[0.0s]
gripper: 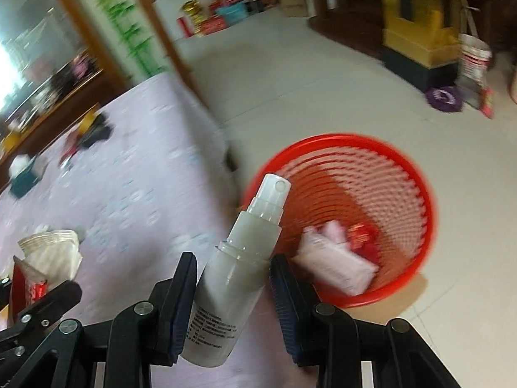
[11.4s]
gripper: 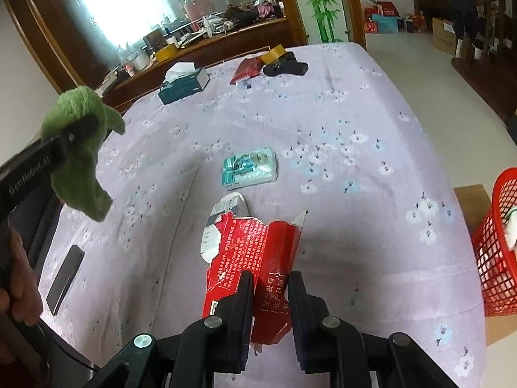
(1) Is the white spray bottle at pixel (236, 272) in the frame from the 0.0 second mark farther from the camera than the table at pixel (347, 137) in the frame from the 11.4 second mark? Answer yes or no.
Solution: No
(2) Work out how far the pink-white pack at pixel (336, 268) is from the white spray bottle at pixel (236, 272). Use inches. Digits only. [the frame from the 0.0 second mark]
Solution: 10.6
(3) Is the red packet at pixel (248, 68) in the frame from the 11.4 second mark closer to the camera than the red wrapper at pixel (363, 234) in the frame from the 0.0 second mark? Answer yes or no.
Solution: No
